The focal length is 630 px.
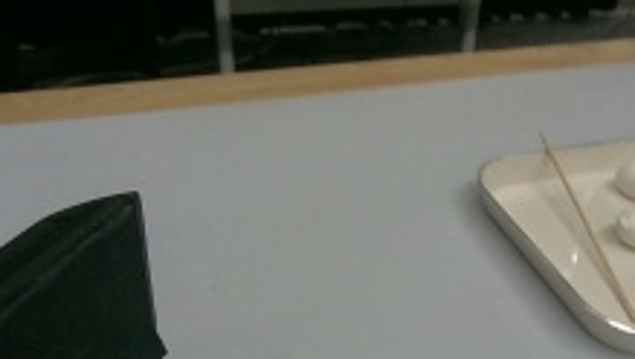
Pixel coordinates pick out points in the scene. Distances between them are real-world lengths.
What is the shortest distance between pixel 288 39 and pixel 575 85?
5.544ft

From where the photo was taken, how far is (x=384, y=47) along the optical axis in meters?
2.100

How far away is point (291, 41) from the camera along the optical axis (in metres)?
2.114

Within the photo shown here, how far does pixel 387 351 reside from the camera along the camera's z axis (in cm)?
26.0

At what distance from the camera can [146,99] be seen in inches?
19.64

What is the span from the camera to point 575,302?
26.3 centimetres

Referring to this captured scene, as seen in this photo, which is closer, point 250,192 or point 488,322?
point 488,322

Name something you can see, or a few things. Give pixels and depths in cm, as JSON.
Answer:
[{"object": "skewer", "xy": [587, 227], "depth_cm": 32.7}]

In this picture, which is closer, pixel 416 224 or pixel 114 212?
pixel 114 212

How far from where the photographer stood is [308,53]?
2.093 m

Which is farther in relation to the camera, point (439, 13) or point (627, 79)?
point (439, 13)

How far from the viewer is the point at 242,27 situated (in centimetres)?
201.6

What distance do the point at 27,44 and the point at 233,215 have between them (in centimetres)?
171.9

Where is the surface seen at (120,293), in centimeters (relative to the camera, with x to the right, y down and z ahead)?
(-2.5, 1.5, 8.3)

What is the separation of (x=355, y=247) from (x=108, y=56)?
1.644 meters

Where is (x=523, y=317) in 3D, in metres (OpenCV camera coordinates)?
(0.094, 0.063, 0.275)

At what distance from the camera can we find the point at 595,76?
508 mm

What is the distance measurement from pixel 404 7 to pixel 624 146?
5.231 ft
